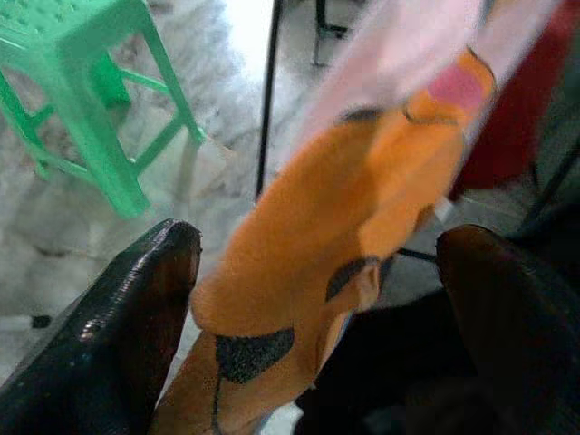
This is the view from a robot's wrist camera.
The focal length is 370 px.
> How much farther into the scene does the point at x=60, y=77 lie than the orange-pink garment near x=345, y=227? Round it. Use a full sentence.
From the camera, the point at x=60, y=77 is more distant than the orange-pink garment near x=345, y=227 by 54 cm.
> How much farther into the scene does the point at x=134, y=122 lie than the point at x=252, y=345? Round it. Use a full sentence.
From the camera, the point at x=134, y=122 is more distant than the point at x=252, y=345 by 100 cm.
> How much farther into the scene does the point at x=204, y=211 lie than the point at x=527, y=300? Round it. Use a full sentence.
From the camera, the point at x=204, y=211 is more distant than the point at x=527, y=300 by 85 cm.
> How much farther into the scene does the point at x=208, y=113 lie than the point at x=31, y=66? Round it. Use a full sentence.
From the camera, the point at x=208, y=113 is more distant than the point at x=31, y=66 by 50 cm.
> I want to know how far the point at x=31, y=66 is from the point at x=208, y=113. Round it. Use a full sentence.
Taking depth into account, the point at x=31, y=66 and the point at x=208, y=113 are 54 cm apart.
